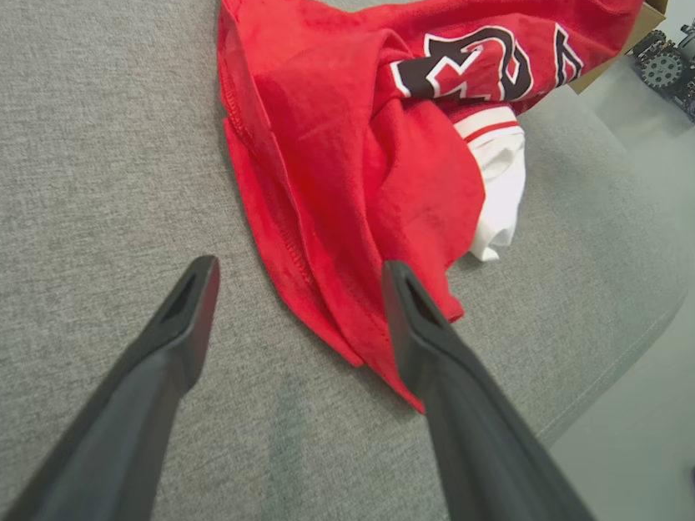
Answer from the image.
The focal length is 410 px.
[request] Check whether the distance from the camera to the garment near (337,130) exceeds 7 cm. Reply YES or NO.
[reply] YES
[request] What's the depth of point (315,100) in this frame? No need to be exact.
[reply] About 16 cm
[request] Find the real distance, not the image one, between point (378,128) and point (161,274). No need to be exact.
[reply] About 10 cm
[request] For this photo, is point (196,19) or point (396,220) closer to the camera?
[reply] Point (396,220)
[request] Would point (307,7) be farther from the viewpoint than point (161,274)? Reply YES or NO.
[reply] YES
